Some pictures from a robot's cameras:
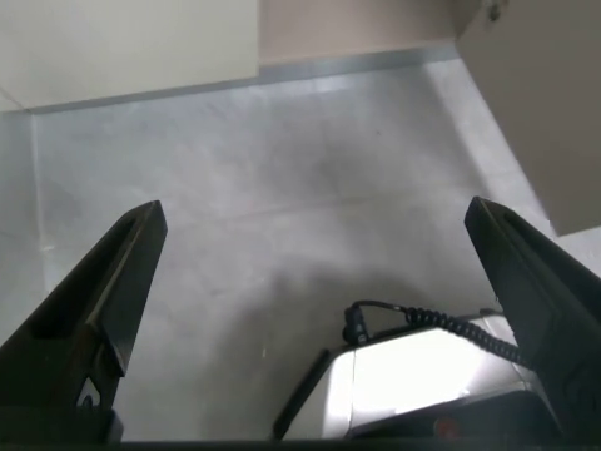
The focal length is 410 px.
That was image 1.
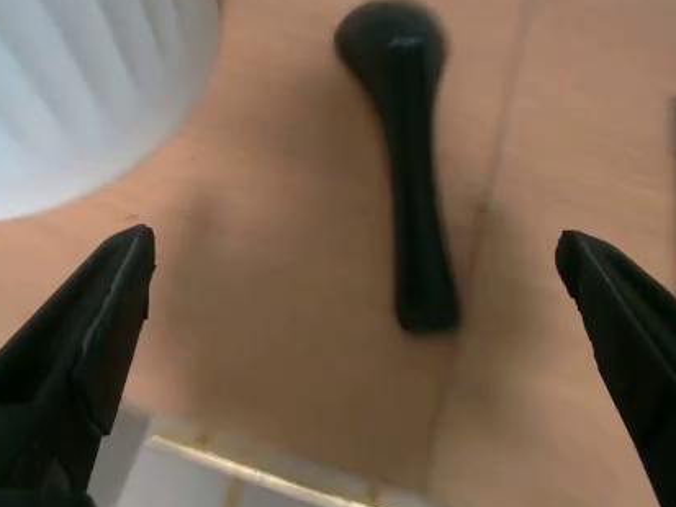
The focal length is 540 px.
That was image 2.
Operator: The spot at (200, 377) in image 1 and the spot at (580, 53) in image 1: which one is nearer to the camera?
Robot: spot at (580, 53) in image 1
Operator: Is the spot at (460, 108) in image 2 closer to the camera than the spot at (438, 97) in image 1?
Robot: yes
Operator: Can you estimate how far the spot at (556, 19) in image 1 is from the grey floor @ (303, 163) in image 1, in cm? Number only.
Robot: 45.5
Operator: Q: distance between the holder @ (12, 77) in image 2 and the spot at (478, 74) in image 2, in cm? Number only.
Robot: 18.0
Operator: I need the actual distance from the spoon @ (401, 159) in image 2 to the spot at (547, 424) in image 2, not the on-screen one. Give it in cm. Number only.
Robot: 10.0
